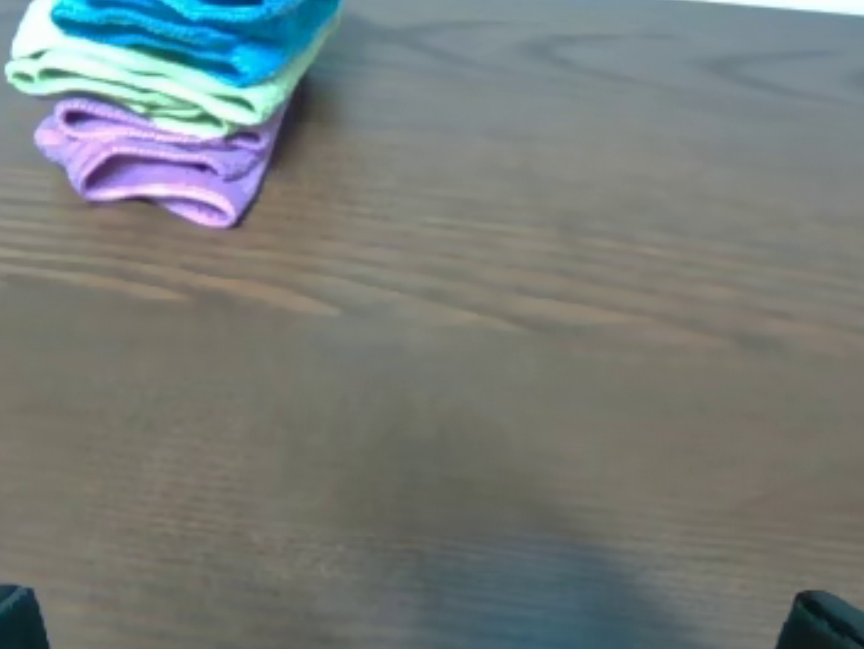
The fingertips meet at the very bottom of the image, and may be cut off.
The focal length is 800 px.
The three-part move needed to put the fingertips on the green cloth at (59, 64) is 14.5cm left, 3.3cm up and 28.0cm forward.
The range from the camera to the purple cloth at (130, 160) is 34.7cm.
